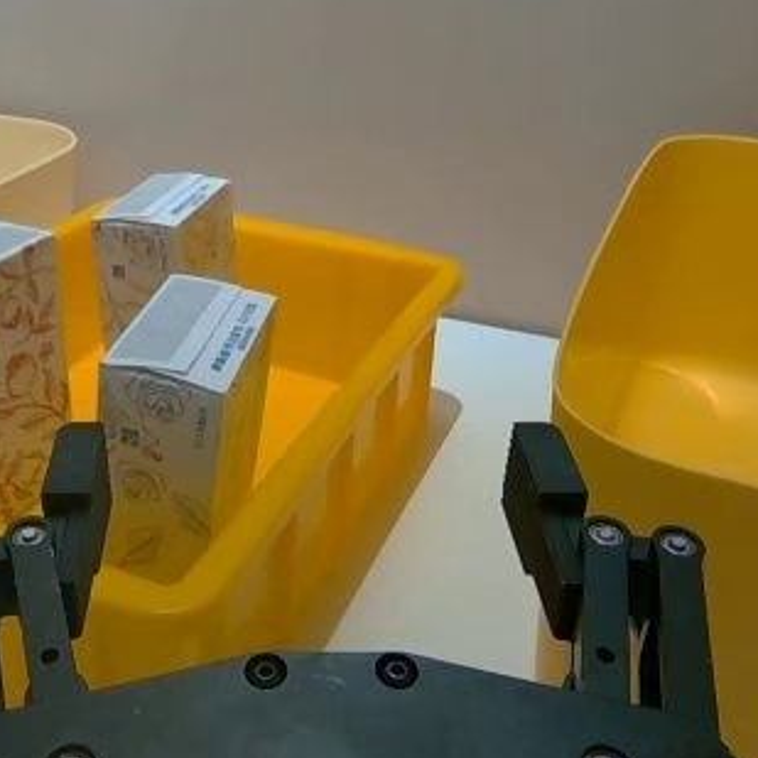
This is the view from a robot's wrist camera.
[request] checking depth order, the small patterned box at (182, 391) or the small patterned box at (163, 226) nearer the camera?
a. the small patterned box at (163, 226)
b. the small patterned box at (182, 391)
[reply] b
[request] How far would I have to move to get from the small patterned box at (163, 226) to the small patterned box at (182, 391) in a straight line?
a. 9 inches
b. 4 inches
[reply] b
